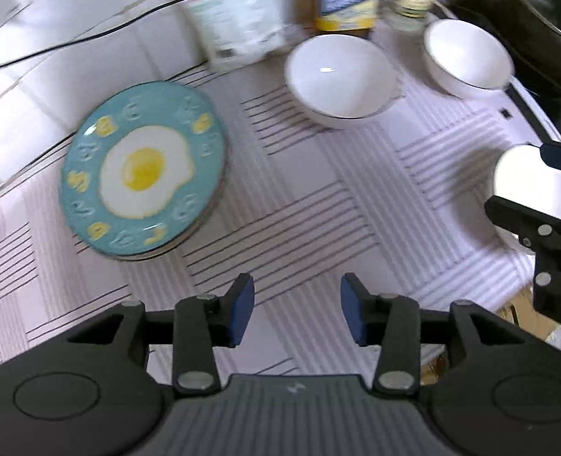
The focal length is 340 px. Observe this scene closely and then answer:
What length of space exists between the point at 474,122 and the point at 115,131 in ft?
1.424

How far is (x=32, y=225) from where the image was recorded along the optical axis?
0.366m

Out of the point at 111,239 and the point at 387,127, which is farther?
the point at 387,127

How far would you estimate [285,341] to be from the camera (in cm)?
31.0

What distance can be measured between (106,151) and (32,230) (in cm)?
15.8

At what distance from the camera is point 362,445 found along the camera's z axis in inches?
1.79

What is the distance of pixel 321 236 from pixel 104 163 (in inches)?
10.15

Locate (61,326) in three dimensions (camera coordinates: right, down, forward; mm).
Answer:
(-260, 121, 331)

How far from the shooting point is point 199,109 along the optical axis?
0.338 metres

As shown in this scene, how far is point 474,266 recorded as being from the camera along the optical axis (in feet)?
1.021

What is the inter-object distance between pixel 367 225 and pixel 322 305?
3.59 inches

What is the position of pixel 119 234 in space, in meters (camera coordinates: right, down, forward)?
(-0.165, 0.008, 0.322)

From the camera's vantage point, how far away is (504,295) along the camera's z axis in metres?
0.300

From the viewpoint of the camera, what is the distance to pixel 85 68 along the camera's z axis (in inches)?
12.65

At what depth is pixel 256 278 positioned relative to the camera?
330 millimetres

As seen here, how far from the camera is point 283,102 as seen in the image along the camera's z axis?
377 mm

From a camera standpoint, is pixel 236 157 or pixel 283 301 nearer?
pixel 283 301

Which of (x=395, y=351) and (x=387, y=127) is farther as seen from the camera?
(x=387, y=127)

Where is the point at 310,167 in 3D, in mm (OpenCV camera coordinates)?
(32, -64, 354)

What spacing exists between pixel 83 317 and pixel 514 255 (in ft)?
1.589

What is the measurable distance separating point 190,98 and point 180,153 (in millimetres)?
61
